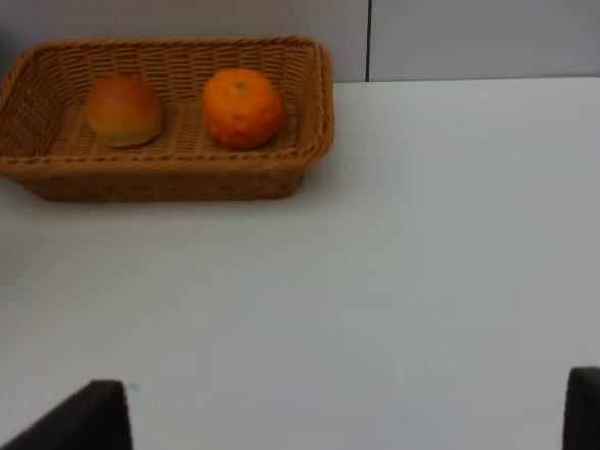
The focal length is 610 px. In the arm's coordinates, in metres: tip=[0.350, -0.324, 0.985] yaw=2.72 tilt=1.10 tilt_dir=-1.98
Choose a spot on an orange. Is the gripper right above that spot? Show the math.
Orange: pixel (242, 107)
Where the gripper would land: below the image
Error right in the image: about -0.083 m
Error up in the image: about 0.387 m
Image right, in the arm's axes = (cos(yaw), sin(yaw)) = (cos(2.72), sin(2.72)) = (-0.912, 0.409)
Image up, in the arm's axes = (-sin(yaw), cos(yaw)) = (-0.409, -0.912)
Move = error right * image right + error up * image up = -0.083 * (-0.912, 0.409) + 0.387 * (-0.409, -0.912) = (-0.083, -0.387) m
Goal = tip + move = (0.350, -0.324) + (-0.083, -0.387) = (0.267, -0.711) m
Length of the move = sqrt((-0.083)^2 + (-0.387)^2) = 0.396 m
Lined up (within 0.02 m)? 0.396 >= 0.02, so no
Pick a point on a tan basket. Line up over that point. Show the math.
Tan basket: pixel (306, 154)
Where the gripper would land: below the image
Error right in the image: about -0.025 m
Error up in the image: about 0.315 m
Image right, in the arm's axes = (cos(yaw), sin(yaw)) = (cos(2.72), sin(2.72)) = (-0.912, 0.409)
Image up, in the arm's axes = (-sin(yaw), cos(yaw)) = (-0.409, -0.912)
Move = error right * image right + error up * image up = -0.025 * (-0.912, 0.409) + 0.315 * (-0.409, -0.912) = (-0.106, -0.298) m
Goal = tip + move = (0.350, -0.324) + (-0.106, -0.298) = (0.244, -0.622) m
Length of the move = sqrt((-0.106)^2 + (-0.298)^2) = 0.316 m
Lined up before the move (within 0.02 m)? 0.316 >= 0.02, so no
